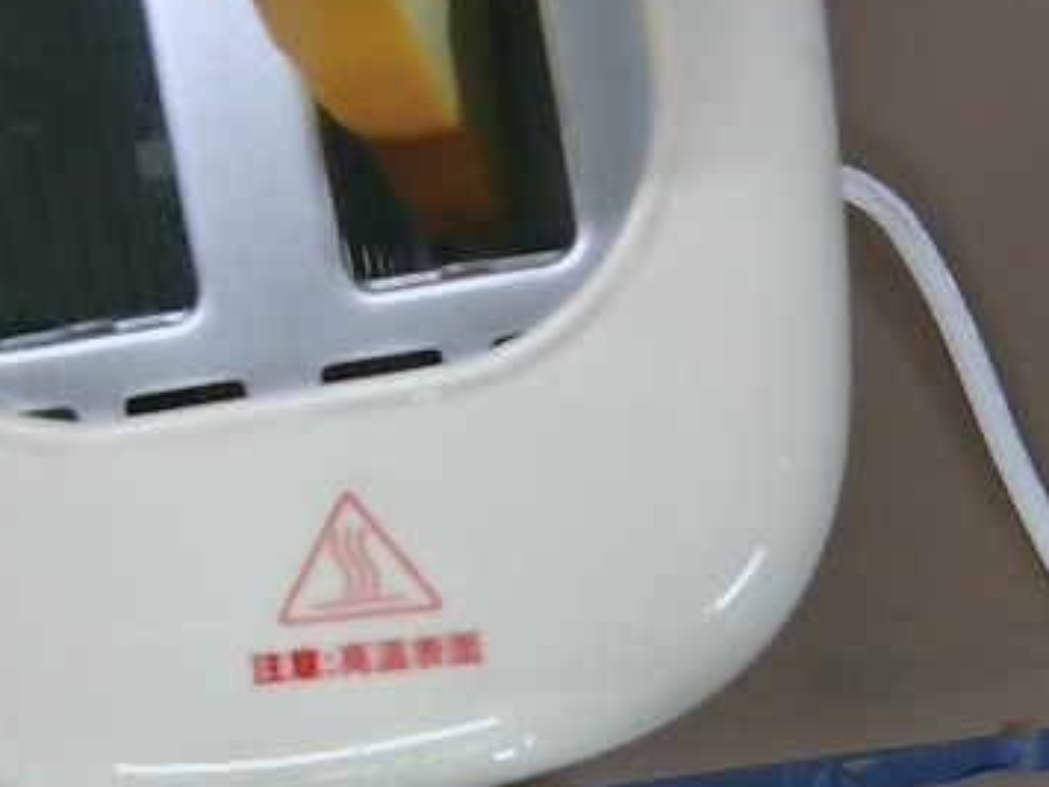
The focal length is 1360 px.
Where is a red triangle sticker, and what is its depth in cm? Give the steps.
Pixel: (358, 576)
Edges: (347, 493), (361, 616)
Size in the image = √((361 - 347)² + (616 - 493)²) = 124 px
Physical size ≈ 1.4 cm
Depth = focal length · physical size / size in the image = 1360 · 1.4 / 124 = 15.4 cm
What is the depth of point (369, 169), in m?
0.155
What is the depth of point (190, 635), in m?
0.151
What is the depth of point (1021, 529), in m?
0.308
